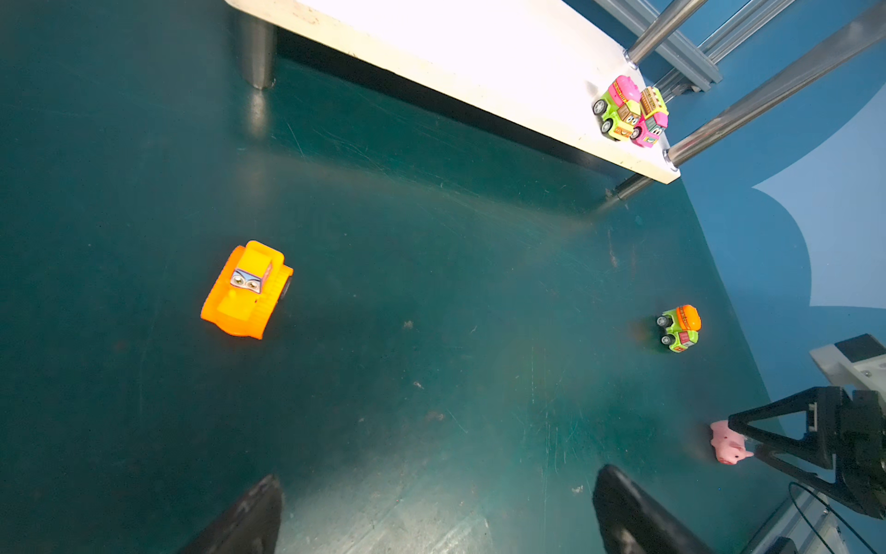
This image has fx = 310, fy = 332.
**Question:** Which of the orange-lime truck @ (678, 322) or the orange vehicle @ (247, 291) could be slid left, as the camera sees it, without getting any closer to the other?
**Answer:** the orange vehicle

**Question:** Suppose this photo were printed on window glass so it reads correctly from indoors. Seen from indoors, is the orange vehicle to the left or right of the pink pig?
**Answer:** left

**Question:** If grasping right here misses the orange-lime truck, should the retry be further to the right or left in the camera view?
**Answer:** right

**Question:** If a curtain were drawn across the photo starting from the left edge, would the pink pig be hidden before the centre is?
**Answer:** no

